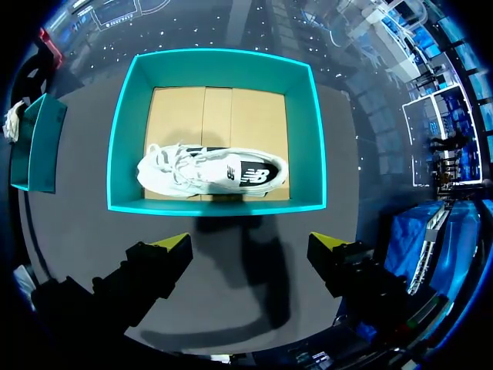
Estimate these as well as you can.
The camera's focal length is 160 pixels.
The true width of the white shoe near (211, 172) is 79 millimeters.
